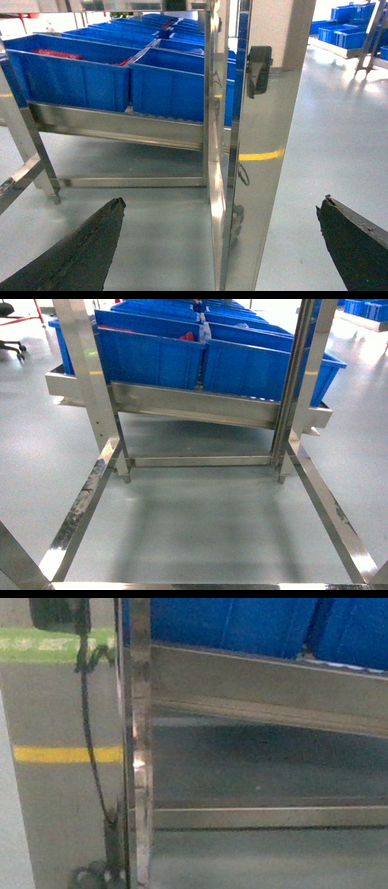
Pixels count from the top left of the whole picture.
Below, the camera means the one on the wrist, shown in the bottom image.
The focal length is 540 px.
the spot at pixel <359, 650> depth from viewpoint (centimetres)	89.5
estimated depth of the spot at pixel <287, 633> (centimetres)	86.1
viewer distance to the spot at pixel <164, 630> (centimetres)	84.7
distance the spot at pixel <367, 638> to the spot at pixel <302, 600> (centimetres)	13.6
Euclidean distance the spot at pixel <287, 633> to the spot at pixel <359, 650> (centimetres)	12.9
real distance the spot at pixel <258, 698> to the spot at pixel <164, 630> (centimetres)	18.5
